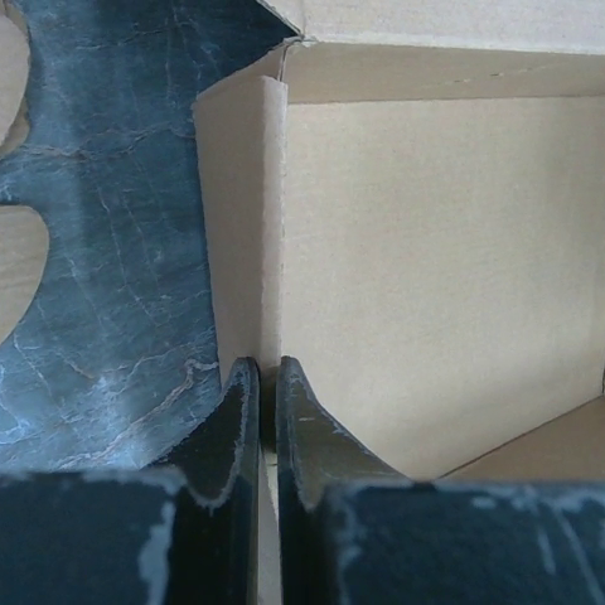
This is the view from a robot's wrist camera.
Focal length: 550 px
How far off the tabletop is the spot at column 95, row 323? 0.0 centimetres.
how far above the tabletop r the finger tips 7.2 centimetres.
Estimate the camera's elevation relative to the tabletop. 20.3 centimetres.
